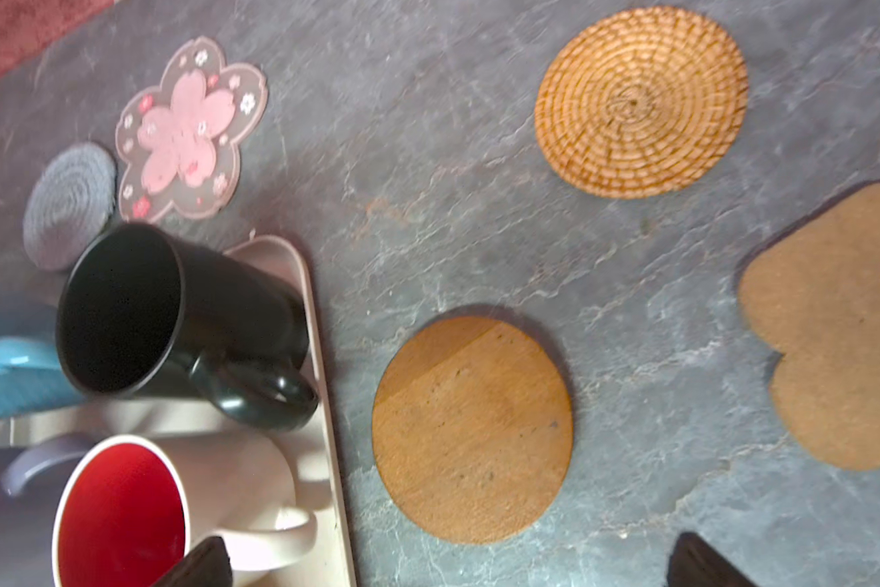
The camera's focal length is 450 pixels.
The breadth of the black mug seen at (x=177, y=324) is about 6.9 centimetres.
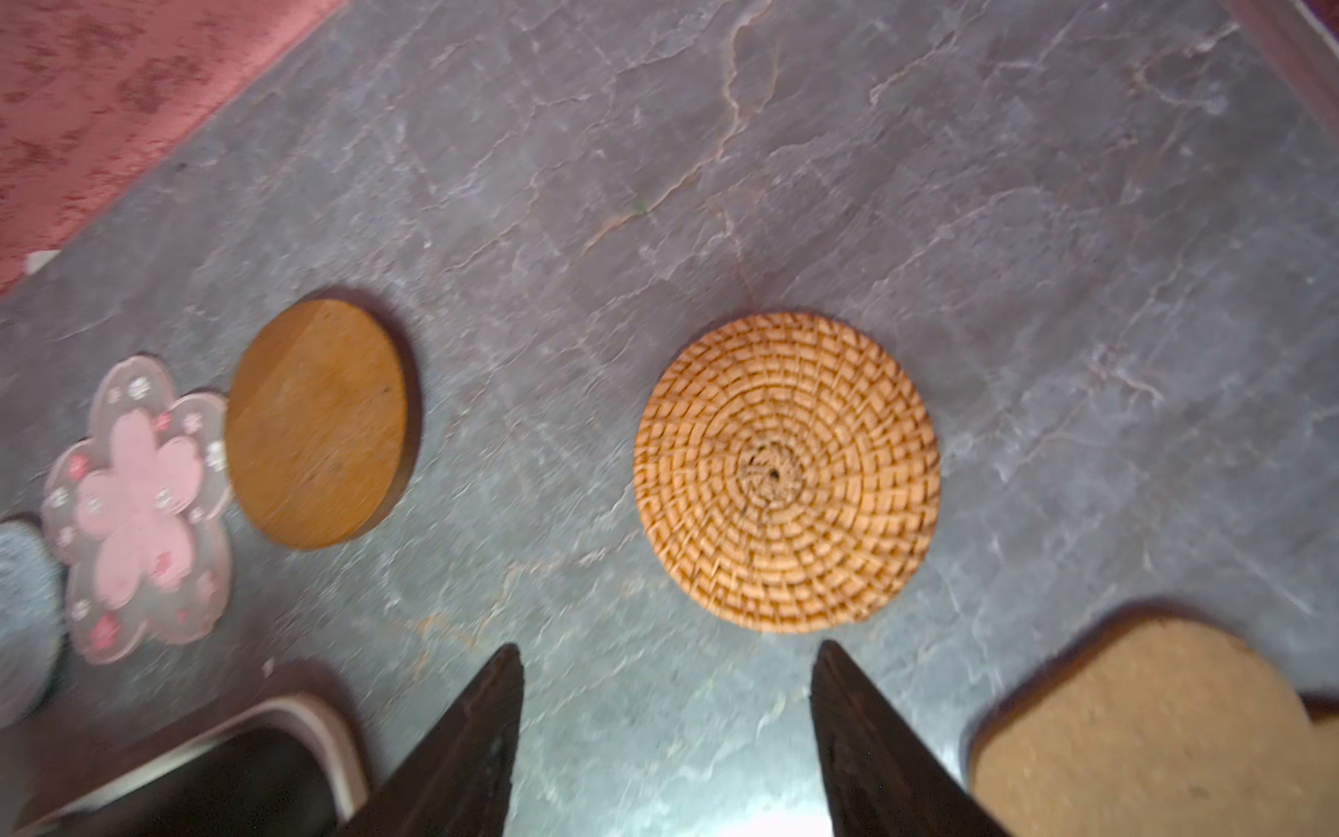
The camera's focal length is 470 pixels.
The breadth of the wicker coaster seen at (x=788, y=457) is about 10.6 centimetres.
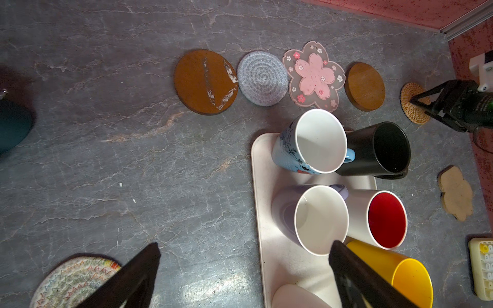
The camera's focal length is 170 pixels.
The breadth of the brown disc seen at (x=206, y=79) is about 10.9 centimetres.
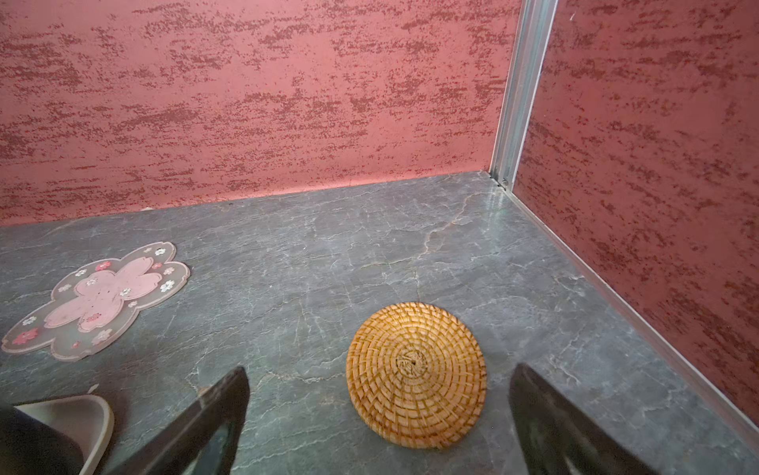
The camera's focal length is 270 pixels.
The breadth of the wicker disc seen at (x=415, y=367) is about 10.4 centimetres.
